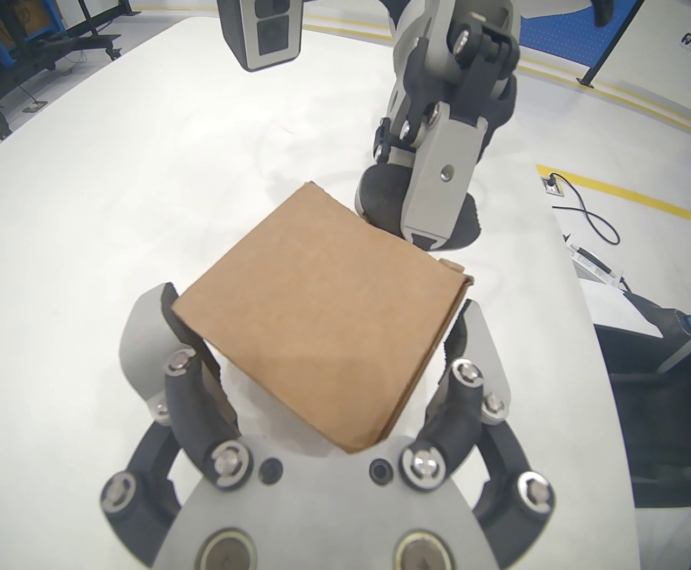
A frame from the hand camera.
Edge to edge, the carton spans 86 mm.
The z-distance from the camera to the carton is 87 mm.
